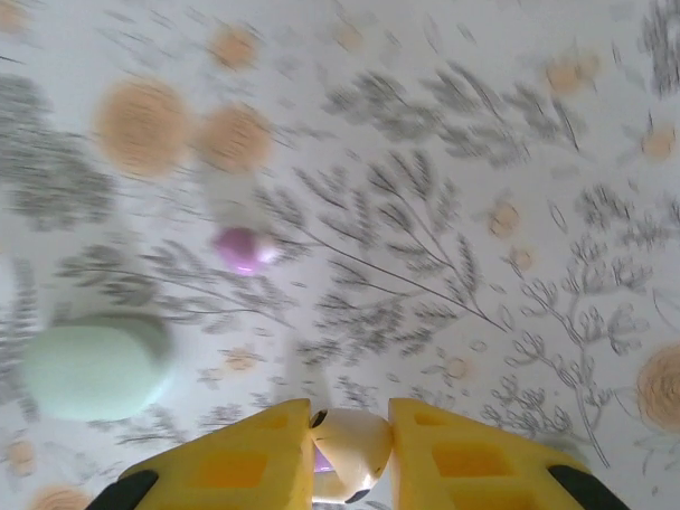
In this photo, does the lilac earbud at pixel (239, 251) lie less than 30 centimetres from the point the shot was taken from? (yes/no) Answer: yes
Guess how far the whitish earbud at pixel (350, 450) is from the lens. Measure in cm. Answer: Roughly 8.6 centimetres.
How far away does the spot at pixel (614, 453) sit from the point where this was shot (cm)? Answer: Looks like 18.9 centimetres.
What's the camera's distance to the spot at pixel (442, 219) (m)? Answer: It's roughly 0.185 metres from the lens.
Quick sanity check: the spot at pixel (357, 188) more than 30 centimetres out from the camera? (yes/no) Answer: no
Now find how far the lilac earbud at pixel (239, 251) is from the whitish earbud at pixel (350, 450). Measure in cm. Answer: They're about 11.1 centimetres apart.
